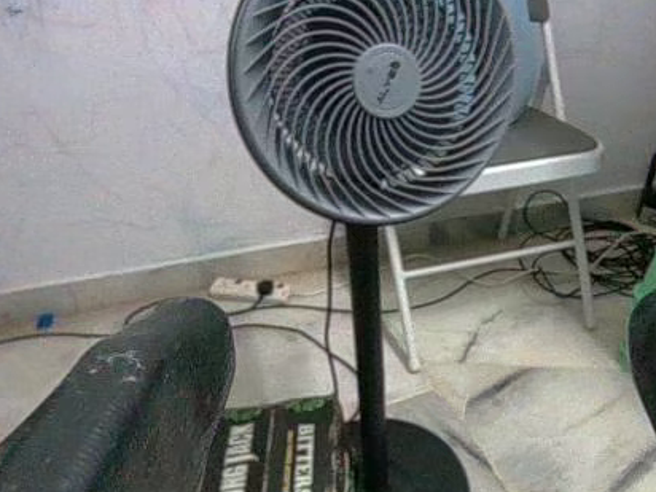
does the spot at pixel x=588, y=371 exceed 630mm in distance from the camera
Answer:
yes
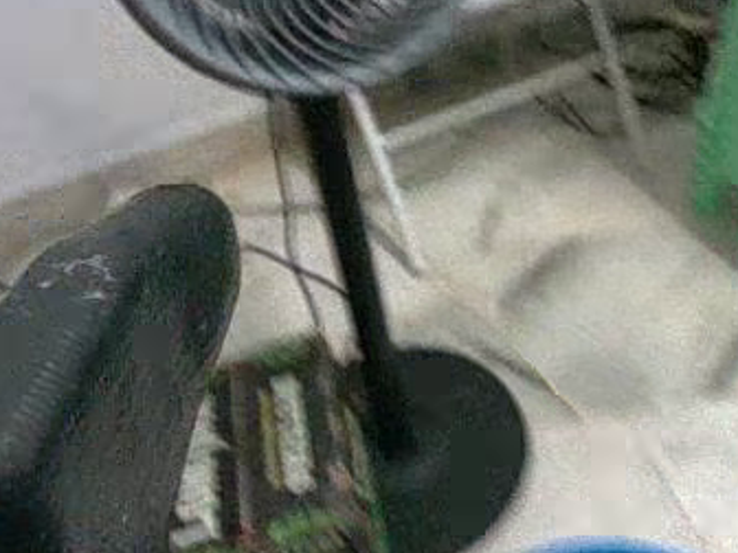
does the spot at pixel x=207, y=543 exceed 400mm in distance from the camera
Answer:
yes
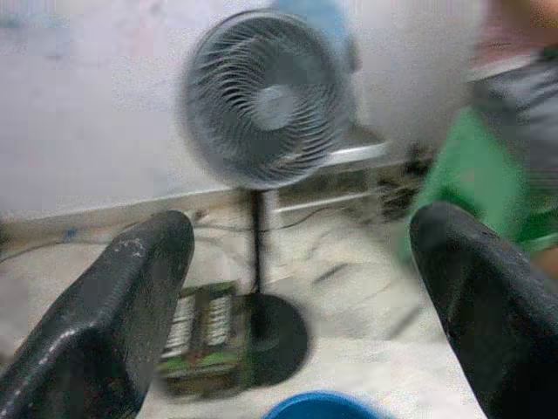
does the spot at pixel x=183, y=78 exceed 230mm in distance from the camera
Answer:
yes
